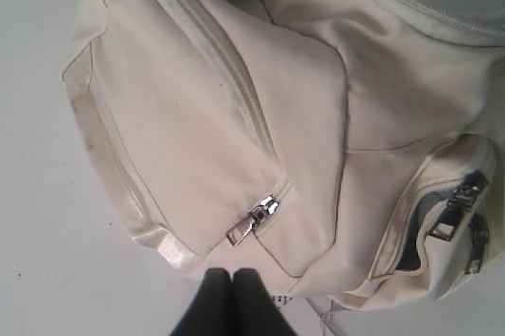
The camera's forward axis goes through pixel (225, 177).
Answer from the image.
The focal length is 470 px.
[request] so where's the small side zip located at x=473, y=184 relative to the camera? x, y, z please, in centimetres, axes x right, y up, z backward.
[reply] (11.2, -0.3, -21.3)
